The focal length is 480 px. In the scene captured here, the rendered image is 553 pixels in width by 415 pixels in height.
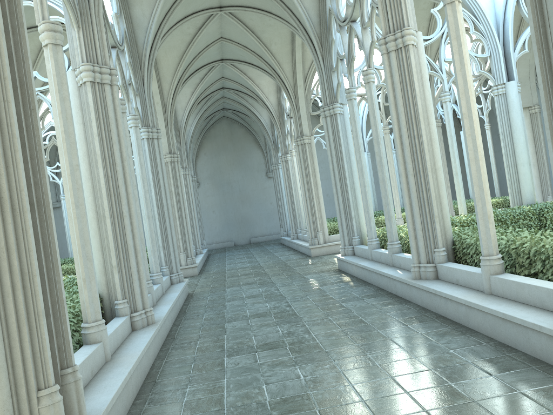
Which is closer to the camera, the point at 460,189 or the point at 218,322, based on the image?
the point at 218,322

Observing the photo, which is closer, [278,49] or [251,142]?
[278,49]

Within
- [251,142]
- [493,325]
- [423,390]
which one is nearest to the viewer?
[423,390]

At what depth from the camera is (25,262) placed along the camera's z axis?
3005mm

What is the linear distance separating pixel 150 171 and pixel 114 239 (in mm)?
4795

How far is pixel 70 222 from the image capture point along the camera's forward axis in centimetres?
517

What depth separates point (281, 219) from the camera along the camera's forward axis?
80.2 feet

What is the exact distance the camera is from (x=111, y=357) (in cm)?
531

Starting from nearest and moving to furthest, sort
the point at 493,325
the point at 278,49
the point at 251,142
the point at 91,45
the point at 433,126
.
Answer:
1. the point at 493,325
2. the point at 91,45
3. the point at 433,126
4. the point at 278,49
5. the point at 251,142

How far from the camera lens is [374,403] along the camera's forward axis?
3.95 metres

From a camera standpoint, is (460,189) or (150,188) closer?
(150,188)

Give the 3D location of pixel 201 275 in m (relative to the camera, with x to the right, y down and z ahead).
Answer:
(-2.42, 2.19, 15.49)

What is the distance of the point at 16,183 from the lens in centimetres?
302

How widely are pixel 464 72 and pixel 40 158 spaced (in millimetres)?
4634

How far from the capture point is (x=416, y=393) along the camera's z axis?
13.3 feet

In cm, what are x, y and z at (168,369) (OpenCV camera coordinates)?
(-130, 195, 574)

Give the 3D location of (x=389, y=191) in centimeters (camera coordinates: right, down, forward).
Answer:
(211, -31, 895)

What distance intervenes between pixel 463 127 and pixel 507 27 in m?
8.41

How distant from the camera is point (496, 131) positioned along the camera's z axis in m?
26.9

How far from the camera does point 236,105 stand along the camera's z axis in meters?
24.3

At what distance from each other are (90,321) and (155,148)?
6.80 metres

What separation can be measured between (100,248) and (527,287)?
534cm

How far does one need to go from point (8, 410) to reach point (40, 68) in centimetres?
1433
